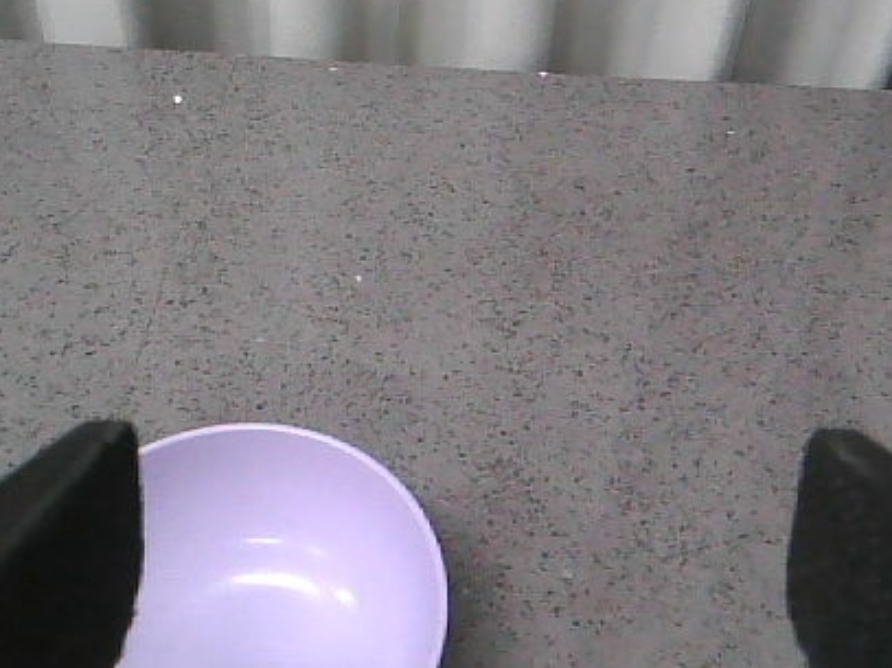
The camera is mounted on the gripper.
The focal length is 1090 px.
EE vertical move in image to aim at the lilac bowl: Down.
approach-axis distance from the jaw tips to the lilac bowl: 19.8 centimetres.
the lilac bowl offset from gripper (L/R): Left by 6.2 centimetres.
